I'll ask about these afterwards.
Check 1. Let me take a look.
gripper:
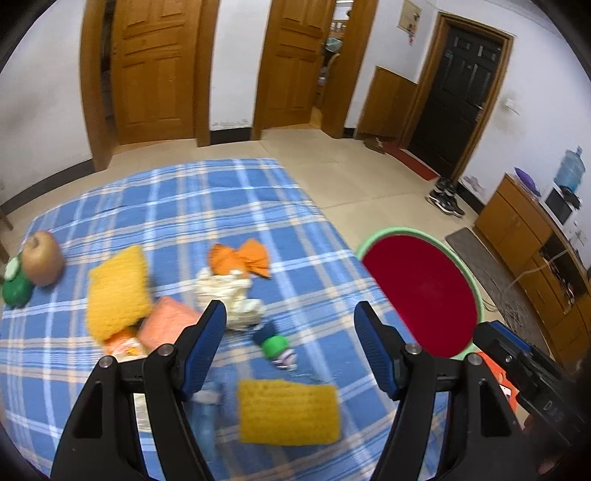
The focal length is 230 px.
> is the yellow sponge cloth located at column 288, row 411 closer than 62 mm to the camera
No.
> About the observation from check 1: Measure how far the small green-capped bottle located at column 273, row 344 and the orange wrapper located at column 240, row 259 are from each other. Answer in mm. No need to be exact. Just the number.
94
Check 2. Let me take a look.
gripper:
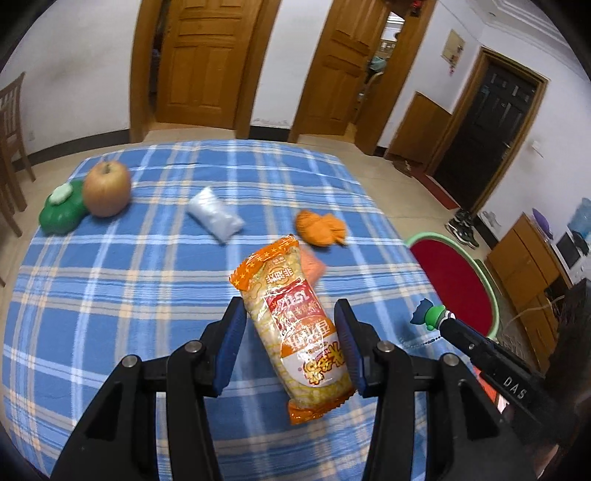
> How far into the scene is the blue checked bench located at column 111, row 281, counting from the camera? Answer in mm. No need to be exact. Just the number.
166
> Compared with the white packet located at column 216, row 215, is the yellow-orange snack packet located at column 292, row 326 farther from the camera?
No.
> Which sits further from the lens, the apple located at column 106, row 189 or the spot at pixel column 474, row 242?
spot at pixel column 474, row 242
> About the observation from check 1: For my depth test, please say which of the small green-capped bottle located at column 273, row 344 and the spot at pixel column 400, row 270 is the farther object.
spot at pixel column 400, row 270
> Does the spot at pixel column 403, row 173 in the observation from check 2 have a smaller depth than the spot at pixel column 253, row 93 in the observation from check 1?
No.
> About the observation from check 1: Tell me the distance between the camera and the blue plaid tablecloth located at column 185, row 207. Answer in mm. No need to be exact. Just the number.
294
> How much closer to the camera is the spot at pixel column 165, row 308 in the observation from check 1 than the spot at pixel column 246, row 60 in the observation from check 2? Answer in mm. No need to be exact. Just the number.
1167
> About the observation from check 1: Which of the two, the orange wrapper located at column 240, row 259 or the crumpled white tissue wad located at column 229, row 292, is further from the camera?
orange wrapper
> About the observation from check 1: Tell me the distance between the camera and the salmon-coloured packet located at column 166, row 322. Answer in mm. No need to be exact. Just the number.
146
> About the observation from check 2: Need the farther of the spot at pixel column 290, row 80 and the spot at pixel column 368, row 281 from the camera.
spot at pixel column 290, row 80
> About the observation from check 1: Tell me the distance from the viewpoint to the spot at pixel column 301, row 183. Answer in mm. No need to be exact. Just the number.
1422
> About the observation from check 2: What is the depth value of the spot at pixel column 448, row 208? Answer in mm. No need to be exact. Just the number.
1952
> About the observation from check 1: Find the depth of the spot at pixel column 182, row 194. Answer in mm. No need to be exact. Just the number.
310
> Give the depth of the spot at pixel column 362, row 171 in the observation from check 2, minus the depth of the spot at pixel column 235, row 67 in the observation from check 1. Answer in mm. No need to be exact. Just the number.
605
